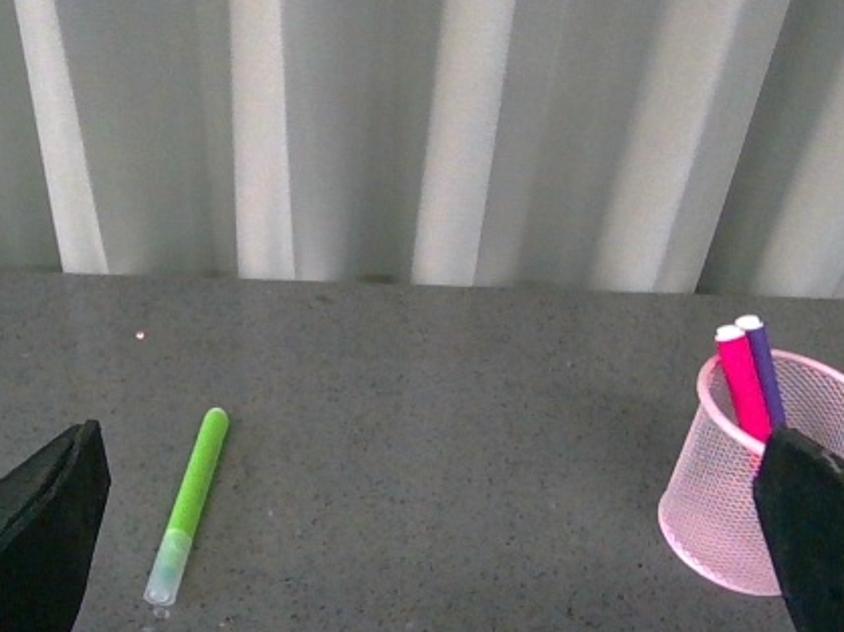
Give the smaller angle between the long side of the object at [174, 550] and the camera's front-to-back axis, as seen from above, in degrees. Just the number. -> 2
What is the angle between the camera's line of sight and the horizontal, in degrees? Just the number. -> 33
